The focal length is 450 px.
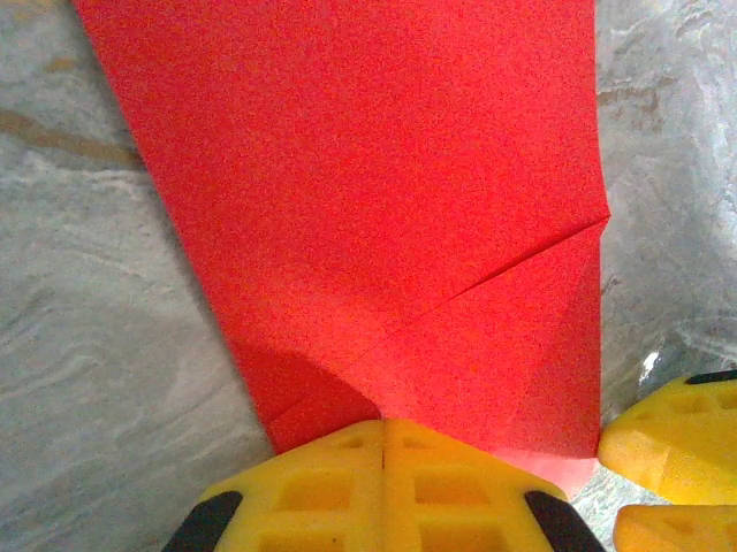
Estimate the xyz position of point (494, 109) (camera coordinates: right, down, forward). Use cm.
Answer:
(2.3, -3.2, 8.7)

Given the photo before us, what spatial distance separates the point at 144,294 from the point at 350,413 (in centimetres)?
4.4

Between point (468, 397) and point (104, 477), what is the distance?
7.3 cm

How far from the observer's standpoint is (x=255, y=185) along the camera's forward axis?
0.066 metres

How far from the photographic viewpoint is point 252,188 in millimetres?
66

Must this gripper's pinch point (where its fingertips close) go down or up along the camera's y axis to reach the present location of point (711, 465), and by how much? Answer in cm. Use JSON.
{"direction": "down", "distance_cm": 2.2}

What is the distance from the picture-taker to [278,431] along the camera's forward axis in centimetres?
7.9

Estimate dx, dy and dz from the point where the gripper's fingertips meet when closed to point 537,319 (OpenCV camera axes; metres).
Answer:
(0.039, -0.024, 0.019)

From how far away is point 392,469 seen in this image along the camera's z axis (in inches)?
2.74

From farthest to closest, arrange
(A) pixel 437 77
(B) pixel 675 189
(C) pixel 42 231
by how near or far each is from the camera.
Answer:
(B) pixel 675 189 → (A) pixel 437 77 → (C) pixel 42 231

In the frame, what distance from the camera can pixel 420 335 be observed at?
3.61 inches

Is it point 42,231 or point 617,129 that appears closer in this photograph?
point 42,231

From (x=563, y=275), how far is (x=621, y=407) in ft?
0.233

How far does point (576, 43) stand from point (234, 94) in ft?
0.241

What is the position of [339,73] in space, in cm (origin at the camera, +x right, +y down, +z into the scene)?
(-0.5, -3.1, 6.8)

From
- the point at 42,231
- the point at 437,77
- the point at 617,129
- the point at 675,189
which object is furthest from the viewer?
the point at 675,189

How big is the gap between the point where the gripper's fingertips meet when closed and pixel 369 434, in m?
0.012

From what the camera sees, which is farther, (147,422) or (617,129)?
(617,129)

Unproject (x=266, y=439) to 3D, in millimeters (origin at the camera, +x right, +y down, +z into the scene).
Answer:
(-19, 29, 79)

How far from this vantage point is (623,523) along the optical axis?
117mm

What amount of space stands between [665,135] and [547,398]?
79mm

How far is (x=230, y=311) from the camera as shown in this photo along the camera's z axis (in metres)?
0.069

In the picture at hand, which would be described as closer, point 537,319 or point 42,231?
point 42,231

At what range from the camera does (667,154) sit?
0.413ft

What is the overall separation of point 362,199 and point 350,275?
0.52 inches

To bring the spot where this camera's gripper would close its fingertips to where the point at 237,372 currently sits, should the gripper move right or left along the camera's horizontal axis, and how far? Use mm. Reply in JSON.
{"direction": "left", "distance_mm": 23}

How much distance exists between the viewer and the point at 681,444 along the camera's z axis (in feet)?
0.453
